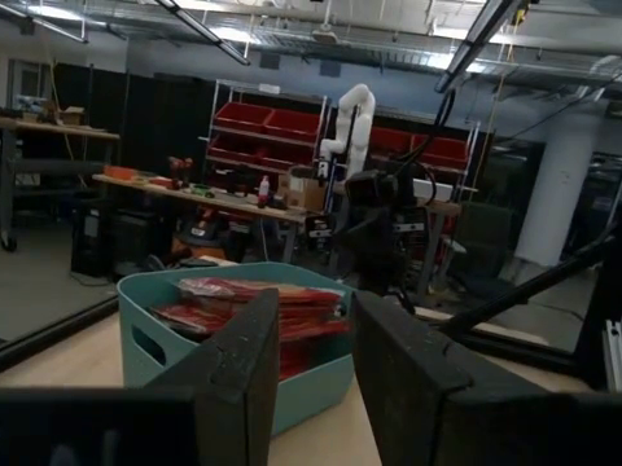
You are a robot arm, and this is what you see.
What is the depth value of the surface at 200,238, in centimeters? 272 centimetres
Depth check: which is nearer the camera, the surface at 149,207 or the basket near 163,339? the basket near 163,339
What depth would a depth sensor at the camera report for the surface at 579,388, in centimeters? 67 centimetres
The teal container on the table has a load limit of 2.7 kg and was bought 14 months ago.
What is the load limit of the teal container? 2.7 kg
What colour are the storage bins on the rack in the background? Red
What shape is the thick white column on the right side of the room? Round, like a cylinder
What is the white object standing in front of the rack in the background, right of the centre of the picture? It looks like a white robot arm.
